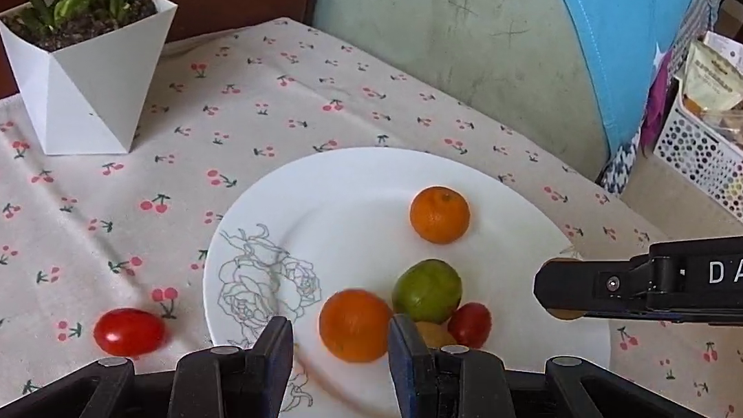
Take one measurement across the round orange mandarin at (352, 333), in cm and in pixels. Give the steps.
Actual span ~ 3.1 cm
Edges: (348, 362), (359, 289)
Span in the image = sqrt((359 - 348)**2 + (362 - 289)**2) = 74 px
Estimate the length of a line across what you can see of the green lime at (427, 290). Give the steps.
Actual span ~ 2.9 cm
Edges: (400, 277), (458, 305)
Span in the image = sqrt((458 - 400)**2 + (305 - 277)**2) = 64 px
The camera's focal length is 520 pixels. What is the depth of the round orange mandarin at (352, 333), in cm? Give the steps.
Depth = focal length * actual span / span in the image = 520 * 3.1 / 74 = 21.8 cm
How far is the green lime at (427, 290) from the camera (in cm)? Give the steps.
Depth = focal length * actual span / span in the image = 520 * 2.9 / 64 = 23.6 cm
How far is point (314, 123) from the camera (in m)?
0.348
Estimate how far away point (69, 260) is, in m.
0.224
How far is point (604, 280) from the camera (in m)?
0.164
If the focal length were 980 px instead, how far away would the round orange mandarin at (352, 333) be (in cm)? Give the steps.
Depth = focal length * actual span / span in the image = 980 * 3.1 / 74 = 41.1 cm
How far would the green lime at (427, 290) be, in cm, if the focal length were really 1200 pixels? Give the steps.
Depth = focal length * actual span / span in the image = 1200 * 2.9 / 64 = 54.4 cm
